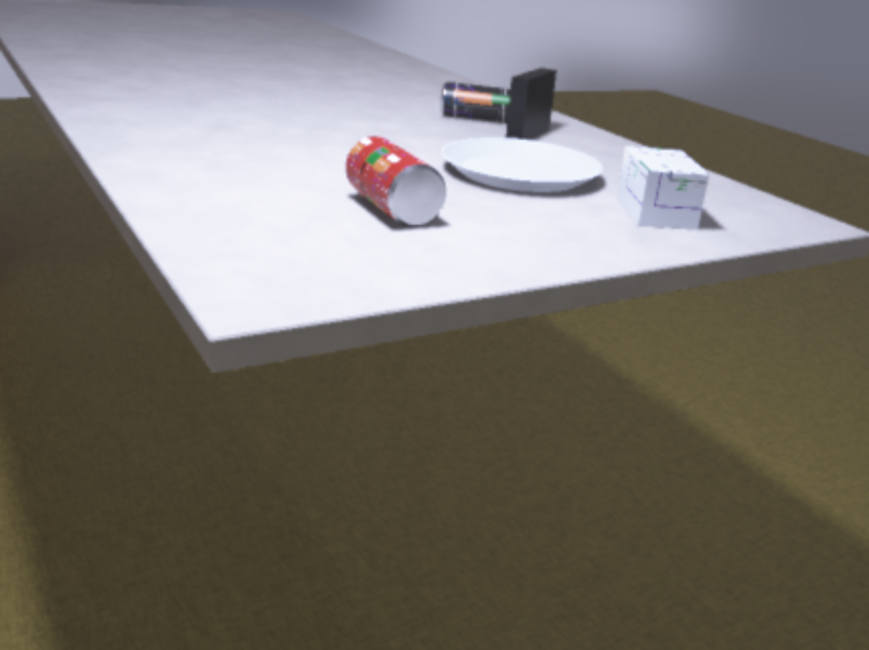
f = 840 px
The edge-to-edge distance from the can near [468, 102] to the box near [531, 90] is 1.4 centimetres.
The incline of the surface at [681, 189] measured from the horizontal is 90 degrees.
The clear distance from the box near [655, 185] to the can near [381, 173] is 22.3 centimetres.
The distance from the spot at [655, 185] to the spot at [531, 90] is 37.4 centimetres.
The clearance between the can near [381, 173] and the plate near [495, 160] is 9.3 centimetres.
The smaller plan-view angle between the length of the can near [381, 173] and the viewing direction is 29 degrees.
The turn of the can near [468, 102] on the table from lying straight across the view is 8 degrees.
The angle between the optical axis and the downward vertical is 65 degrees.
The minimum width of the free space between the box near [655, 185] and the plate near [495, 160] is 3.3 centimetres.
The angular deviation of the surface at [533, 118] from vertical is 1 degree.
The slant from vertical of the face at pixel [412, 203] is 0 degrees.
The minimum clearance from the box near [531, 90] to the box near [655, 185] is 25.7 centimetres.
